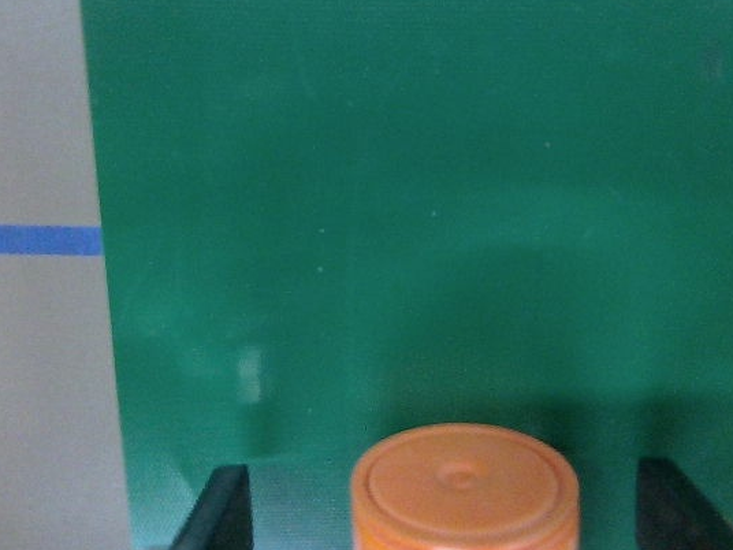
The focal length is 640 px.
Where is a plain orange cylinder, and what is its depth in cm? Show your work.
Location: (451, 500)
Endpoints: (352, 500), (577, 500)
Size in pixels = 577 - 352 = 225 px
Physical size ~ 4.5 cm
Distance = focal length * physical size / size in pixels = 640 * 4.5 / 225 = 12.8 cm
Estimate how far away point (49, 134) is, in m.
0.205
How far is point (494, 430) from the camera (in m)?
0.145
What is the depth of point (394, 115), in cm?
13.4
